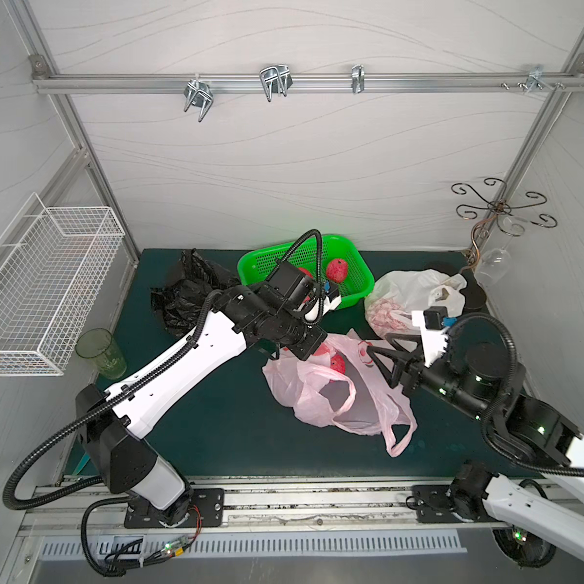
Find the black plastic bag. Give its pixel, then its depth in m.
(193, 284), 0.976 m
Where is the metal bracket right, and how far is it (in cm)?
(535, 76), 78.3 cm
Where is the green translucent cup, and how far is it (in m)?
(95, 344), 0.858 m
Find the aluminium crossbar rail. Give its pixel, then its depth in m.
(43, 82), 0.790 m
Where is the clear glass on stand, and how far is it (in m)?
(496, 261), 0.892 m
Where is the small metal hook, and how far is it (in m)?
(358, 81), 0.802 m
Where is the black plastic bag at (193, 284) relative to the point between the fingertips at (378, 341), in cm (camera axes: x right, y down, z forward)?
-42.7, -10.6, 32.6
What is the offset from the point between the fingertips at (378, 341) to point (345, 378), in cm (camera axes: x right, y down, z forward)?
-6.3, 6.3, -1.9
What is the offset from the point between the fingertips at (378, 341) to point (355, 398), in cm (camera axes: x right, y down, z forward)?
-4.9, 9.1, -4.6
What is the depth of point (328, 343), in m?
0.736
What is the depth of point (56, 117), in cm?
87.3
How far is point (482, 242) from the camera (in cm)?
121.8
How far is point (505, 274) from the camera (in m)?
0.911
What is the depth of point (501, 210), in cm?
90.1
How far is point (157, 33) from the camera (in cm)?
78.2
